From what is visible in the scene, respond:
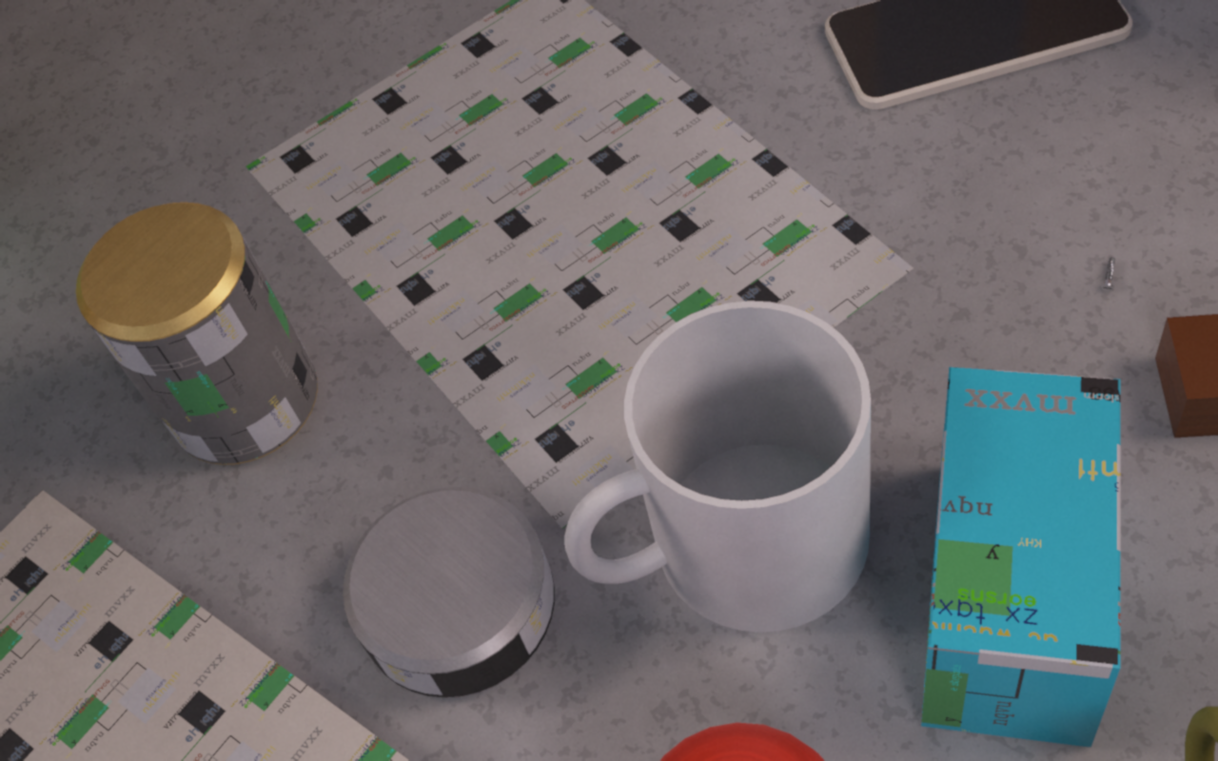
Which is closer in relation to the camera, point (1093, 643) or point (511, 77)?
point (1093, 643)

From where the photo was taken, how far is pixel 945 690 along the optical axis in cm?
54.0

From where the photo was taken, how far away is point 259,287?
2.086ft

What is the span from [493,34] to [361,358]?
0.224 meters

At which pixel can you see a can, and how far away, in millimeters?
(449, 592), 599 millimeters

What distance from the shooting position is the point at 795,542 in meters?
0.546

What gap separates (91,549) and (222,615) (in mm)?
68

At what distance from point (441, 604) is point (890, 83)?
0.361m

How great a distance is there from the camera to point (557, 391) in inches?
27.10

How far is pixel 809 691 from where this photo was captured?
1.936 ft

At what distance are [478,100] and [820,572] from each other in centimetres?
35.8

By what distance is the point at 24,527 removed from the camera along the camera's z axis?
668 mm

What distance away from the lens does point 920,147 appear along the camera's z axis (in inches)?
29.09

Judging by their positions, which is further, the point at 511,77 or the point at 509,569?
the point at 511,77

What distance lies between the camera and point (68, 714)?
0.613m

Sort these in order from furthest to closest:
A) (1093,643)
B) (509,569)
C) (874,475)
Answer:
(874,475) → (509,569) → (1093,643)

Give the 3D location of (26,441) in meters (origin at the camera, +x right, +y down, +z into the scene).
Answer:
(-0.285, 0.030, 0.717)

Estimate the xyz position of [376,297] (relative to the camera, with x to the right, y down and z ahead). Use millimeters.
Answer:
(-117, -42, 736)
